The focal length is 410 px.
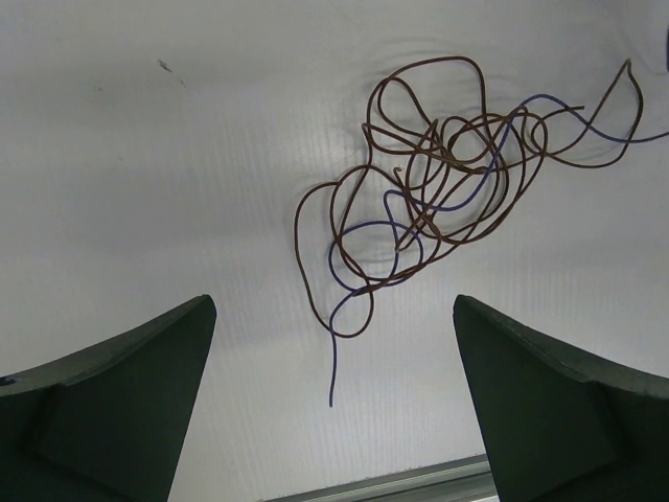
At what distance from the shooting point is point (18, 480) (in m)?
0.064

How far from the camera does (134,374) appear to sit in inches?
3.65

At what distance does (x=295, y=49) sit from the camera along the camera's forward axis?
208mm

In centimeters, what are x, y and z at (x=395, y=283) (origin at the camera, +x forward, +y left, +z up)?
(24.8, -4.5, -1.3)

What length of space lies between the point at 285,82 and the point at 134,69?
75 mm

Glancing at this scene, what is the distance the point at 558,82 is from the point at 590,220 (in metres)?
0.090

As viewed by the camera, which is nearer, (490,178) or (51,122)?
(51,122)

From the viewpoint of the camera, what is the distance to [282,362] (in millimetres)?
253

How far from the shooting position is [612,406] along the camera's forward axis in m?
0.062

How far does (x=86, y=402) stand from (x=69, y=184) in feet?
0.569

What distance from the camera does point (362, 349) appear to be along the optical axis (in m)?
0.258

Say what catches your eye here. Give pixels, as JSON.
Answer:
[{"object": "tangled cables", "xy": [444, 173]}]

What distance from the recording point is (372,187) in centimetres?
23.2

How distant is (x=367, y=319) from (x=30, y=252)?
191 mm

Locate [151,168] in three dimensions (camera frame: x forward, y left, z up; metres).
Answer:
(0.214, 0.090, 0.050)

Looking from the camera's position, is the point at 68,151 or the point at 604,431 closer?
the point at 604,431

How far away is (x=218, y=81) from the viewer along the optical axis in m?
0.207

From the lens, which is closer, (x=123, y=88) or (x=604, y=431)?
(x=604, y=431)
